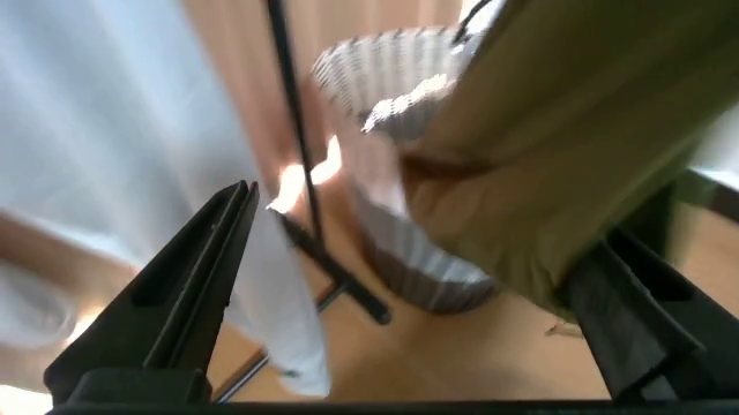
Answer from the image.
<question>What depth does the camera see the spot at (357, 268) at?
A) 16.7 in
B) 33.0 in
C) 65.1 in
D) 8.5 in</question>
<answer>B</answer>
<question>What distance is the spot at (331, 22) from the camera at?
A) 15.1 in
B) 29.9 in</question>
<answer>B</answer>
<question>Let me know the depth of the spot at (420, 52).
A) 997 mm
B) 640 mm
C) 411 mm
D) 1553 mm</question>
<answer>B</answer>
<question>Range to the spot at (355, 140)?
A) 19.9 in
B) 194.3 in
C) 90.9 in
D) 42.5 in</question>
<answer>A</answer>
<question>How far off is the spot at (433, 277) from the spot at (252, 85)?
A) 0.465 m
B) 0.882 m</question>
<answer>A</answer>
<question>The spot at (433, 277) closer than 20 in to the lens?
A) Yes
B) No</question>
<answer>B</answer>
